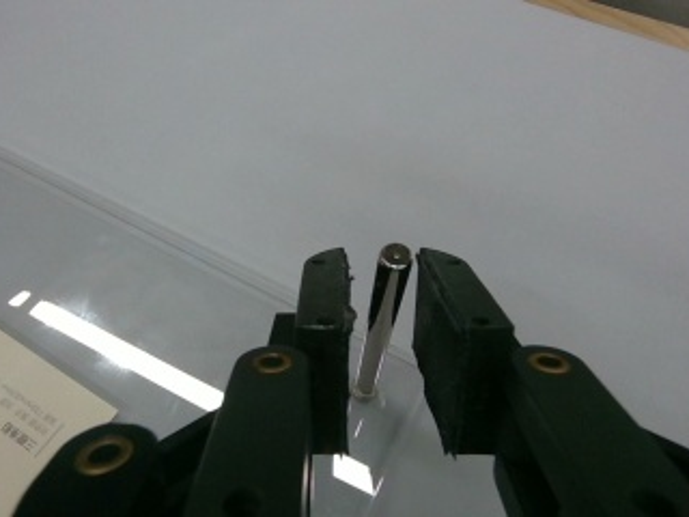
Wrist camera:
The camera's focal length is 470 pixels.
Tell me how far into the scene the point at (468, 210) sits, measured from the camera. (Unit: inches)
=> ~6.9 in
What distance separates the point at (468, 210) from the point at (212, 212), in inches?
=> ~3.7 in
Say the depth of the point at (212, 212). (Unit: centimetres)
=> ~16.8 cm
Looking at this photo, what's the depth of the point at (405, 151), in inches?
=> ~7.5 in
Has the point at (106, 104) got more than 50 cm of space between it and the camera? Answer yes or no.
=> No
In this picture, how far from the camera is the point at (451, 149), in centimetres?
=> ~19.3 cm
